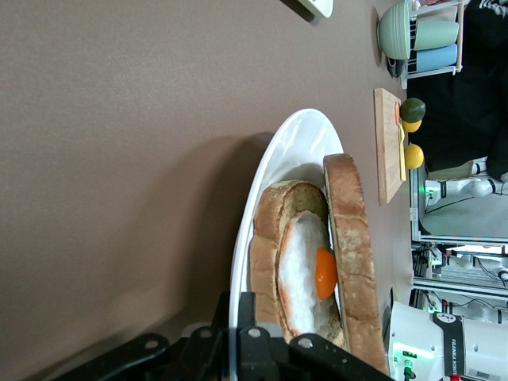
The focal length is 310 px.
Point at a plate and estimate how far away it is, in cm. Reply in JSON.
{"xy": [305, 138], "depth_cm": 22.5}
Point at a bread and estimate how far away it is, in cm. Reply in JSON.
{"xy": [348, 216], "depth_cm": 17.6}
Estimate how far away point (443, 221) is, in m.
2.195
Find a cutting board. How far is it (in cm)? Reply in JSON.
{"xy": [385, 101], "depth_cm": 64.0}
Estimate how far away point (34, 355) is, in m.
0.097
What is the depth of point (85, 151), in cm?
11.2
